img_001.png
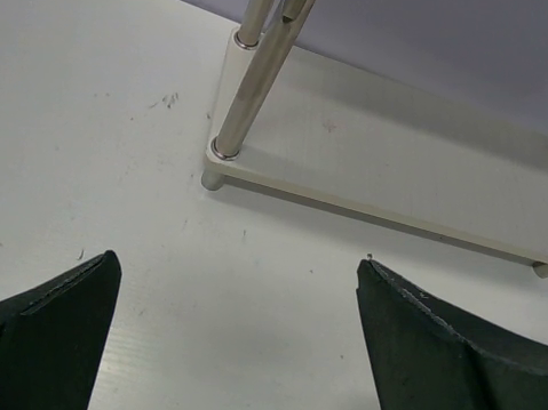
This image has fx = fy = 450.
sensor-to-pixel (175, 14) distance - 59.6 cm
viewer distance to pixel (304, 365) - 44.1 cm
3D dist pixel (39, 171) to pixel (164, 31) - 25.4 cm
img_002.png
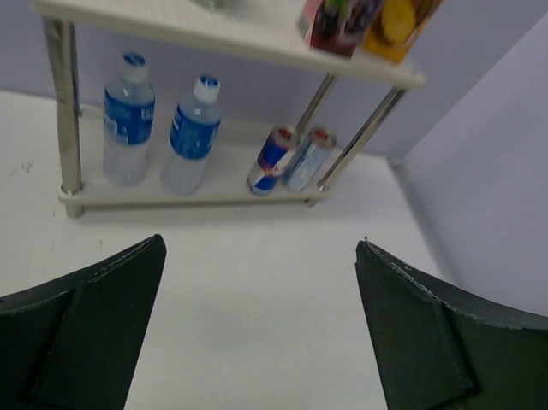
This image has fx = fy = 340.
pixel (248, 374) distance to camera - 50.0 cm
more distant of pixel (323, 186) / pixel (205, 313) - Pixel (323, 186)
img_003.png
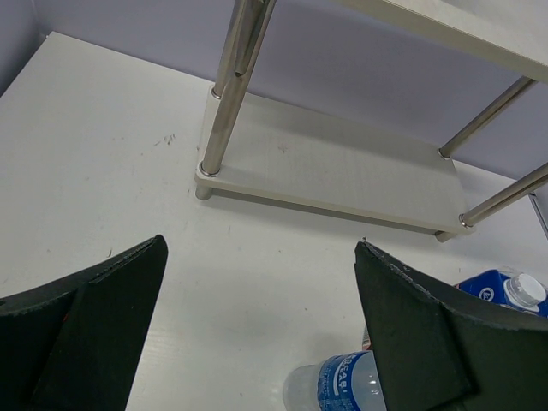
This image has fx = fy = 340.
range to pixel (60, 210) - 44.0 cm
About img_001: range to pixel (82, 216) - 43.1 cm
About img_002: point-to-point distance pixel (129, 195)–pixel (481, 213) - 78.6 cm
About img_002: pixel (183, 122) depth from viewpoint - 44.6 cm
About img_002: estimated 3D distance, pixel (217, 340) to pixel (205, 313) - 4.6 cm
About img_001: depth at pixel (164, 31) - 57.5 cm
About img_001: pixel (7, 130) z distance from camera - 44.4 cm
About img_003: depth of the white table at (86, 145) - 49.9 cm
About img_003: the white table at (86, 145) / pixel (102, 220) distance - 12.8 cm
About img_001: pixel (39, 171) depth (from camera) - 43.6 cm
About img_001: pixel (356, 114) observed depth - 53.4 cm
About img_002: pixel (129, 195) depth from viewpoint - 51.9 cm
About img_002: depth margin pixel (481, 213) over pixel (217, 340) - 29.8 cm
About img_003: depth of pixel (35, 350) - 6.9 cm
